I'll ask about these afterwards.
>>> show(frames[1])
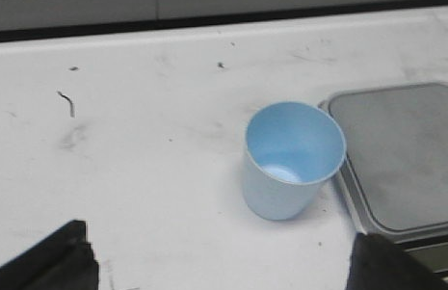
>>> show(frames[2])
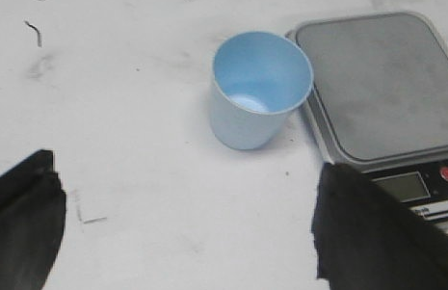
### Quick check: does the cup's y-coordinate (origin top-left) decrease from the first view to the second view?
yes

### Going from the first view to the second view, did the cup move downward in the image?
no

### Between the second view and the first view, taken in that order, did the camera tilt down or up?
up

